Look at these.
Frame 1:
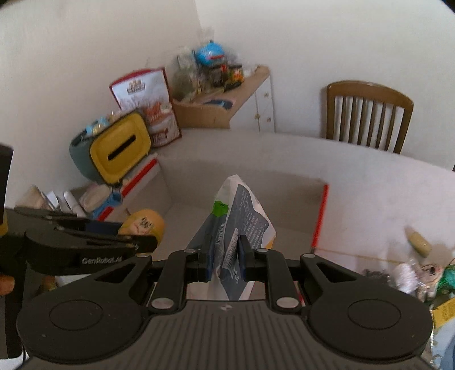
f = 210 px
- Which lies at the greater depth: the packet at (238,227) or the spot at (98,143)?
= spot at (98,143)
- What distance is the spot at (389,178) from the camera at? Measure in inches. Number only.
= 13.8
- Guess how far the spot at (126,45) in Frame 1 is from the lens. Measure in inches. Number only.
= 22.5
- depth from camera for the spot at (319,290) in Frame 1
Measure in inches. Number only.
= 2.5
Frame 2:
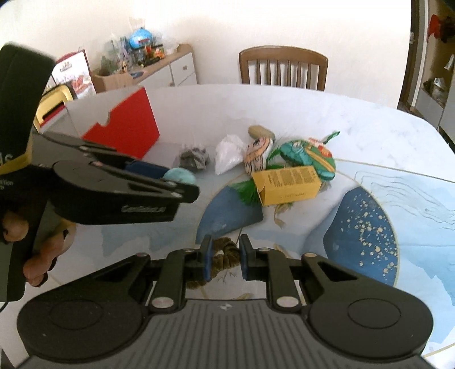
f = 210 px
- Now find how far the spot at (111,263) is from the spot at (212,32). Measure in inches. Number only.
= 47.5
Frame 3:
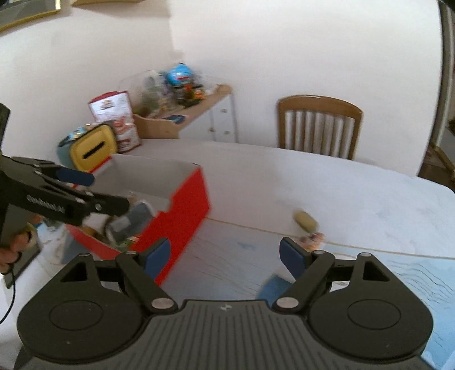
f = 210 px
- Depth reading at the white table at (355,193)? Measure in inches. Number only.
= 16.5
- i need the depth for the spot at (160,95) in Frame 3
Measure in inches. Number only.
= 36.7
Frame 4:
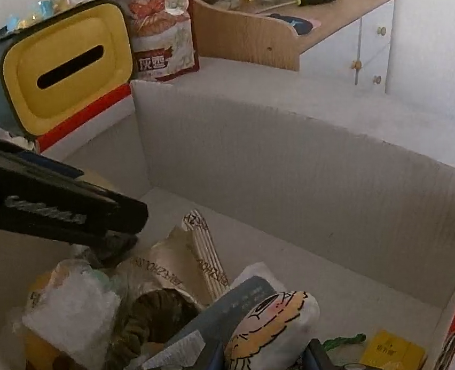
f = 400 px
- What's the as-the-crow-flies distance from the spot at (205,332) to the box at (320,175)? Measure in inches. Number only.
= 4.8
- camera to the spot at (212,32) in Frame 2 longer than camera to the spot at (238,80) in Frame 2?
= nope
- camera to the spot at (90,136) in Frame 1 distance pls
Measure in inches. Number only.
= 15.9
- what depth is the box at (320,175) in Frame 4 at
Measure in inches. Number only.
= 9.7
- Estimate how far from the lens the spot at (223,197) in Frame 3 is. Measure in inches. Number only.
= 18.4
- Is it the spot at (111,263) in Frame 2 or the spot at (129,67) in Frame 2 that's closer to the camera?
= spot at (111,263) in Frame 2
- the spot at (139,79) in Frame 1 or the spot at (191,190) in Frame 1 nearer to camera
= spot at (191,190) in Frame 1
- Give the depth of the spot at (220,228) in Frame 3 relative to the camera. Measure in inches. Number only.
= 15.7
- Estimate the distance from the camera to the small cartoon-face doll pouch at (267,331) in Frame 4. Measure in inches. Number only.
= 4.8
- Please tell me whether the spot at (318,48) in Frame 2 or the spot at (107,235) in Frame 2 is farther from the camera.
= spot at (318,48) in Frame 2
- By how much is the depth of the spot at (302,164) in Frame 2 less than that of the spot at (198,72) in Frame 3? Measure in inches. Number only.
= 35.3
